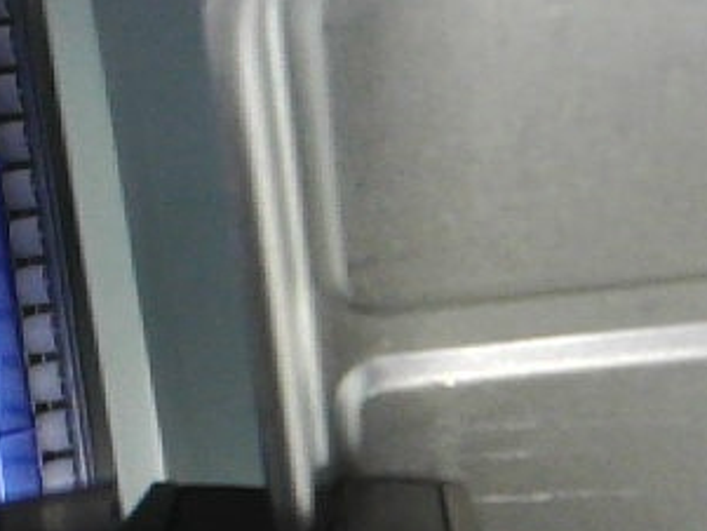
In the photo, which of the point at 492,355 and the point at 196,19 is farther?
the point at 196,19

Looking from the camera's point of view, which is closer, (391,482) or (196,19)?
(391,482)

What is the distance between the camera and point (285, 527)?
0.104 metres

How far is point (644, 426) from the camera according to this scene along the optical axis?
0.133 meters

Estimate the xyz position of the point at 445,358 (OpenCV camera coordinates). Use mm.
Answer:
(10, 10, 127)

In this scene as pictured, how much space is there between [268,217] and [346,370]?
0.021 m

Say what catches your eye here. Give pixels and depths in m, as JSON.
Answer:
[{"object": "tray", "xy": [689, 160], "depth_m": 0.126}]

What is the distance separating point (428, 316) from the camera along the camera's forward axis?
0.126 metres

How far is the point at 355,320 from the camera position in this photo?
124mm

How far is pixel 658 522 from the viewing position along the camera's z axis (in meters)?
0.137

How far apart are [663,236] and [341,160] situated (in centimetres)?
3.6

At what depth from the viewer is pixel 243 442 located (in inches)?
11.32

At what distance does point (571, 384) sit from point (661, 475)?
0.016 m

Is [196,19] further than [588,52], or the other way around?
[196,19]

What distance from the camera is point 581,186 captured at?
0.412 ft

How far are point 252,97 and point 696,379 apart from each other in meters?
0.060

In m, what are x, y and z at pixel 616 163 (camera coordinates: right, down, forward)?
(0.027, -0.011, 0.125)

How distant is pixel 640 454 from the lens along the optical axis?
5.28 inches
